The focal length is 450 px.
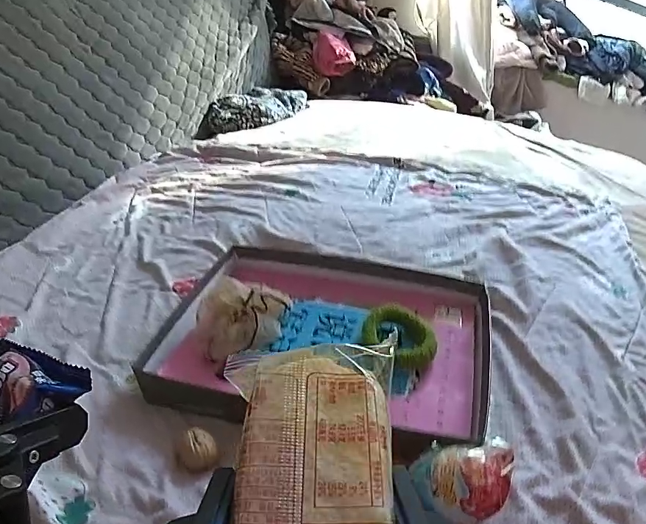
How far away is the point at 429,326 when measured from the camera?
1.418 ft

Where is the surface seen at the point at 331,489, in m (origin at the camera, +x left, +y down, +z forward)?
(-0.002, 0.050, 0.091)

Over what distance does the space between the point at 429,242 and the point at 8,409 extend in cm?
54.4

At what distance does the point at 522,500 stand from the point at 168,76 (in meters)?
1.254

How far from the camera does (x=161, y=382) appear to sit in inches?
14.22

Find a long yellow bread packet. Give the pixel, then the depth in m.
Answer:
[317, 511], 0.086 m

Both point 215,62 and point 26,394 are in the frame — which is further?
point 215,62

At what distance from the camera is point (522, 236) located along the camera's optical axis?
2.101 ft

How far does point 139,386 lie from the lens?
1.229ft

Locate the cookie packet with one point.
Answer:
(4, 397)

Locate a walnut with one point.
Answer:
[197,449]

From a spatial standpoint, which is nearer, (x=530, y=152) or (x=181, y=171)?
(x=181, y=171)

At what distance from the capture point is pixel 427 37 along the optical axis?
7.505ft

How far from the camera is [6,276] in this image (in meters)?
0.539

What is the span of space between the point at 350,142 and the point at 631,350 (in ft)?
2.753

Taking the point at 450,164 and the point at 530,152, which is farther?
the point at 530,152

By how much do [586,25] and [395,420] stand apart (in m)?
3.360

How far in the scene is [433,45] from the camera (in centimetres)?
227.4

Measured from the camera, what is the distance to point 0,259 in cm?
55.7

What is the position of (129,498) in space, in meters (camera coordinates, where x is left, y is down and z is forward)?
(0.145, 0.169, 0.278)
